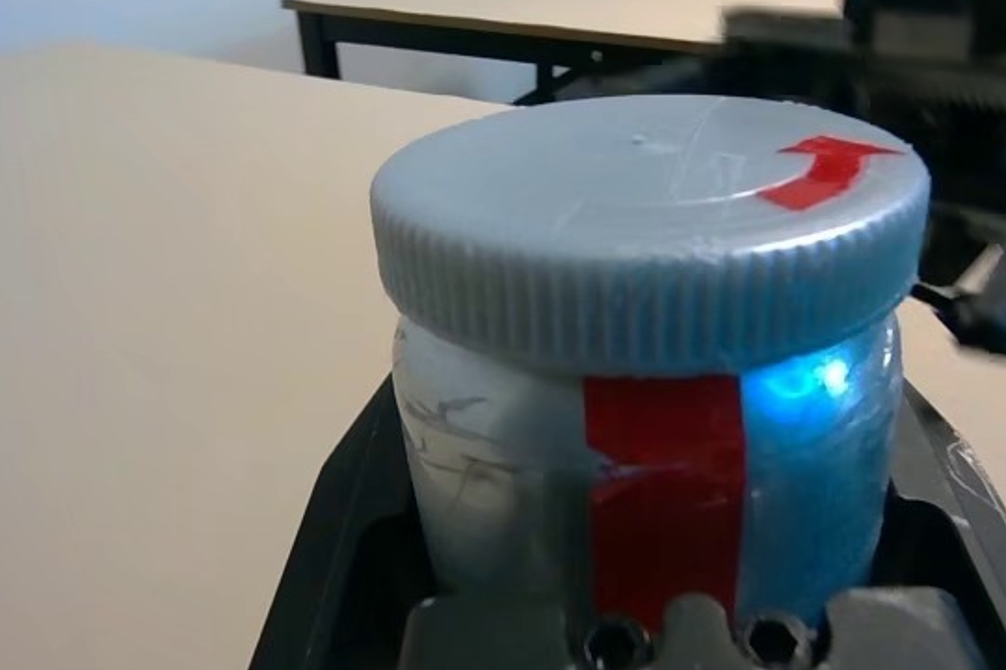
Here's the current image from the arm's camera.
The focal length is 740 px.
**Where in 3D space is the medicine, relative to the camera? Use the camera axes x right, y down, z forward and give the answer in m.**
(0.006, -0.001, 0.060)

